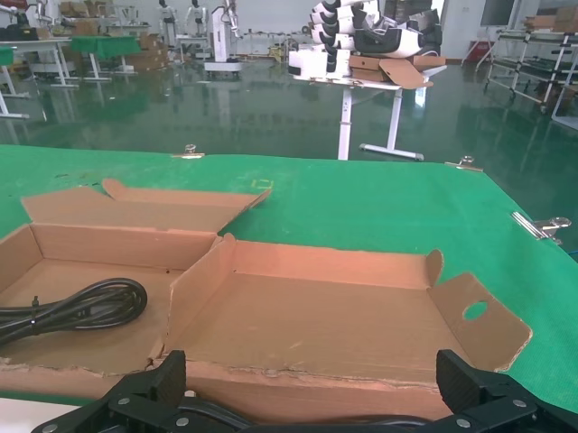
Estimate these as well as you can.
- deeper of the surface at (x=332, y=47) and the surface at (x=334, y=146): The surface at (x=334, y=146).
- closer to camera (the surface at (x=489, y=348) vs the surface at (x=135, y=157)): The surface at (x=489, y=348).
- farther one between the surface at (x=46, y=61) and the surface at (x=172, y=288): The surface at (x=46, y=61).
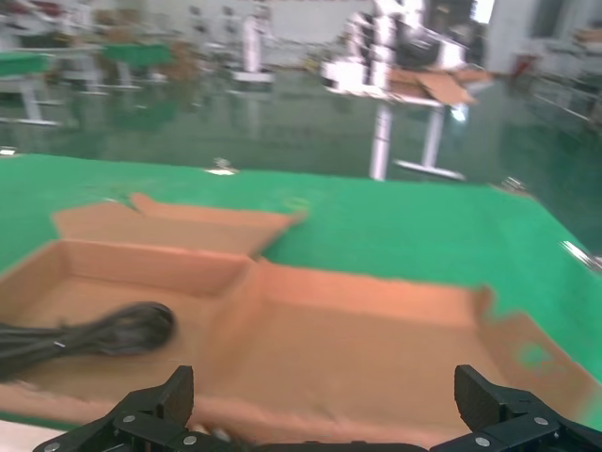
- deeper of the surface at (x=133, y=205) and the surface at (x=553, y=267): The surface at (x=133, y=205).
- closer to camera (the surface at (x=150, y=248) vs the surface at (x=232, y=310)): The surface at (x=232, y=310).
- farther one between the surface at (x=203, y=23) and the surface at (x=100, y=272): The surface at (x=203, y=23).
